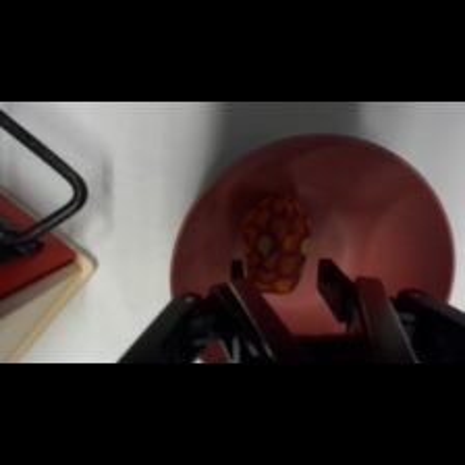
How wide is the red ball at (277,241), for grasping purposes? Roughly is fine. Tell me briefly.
0.04 m or so.
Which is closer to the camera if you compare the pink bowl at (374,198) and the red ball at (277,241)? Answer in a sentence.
The red ball is closer to the camera.
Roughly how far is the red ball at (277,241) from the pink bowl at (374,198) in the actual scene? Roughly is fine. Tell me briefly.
~0.09 m
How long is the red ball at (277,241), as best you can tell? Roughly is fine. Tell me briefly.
Estimated 0.06 m.
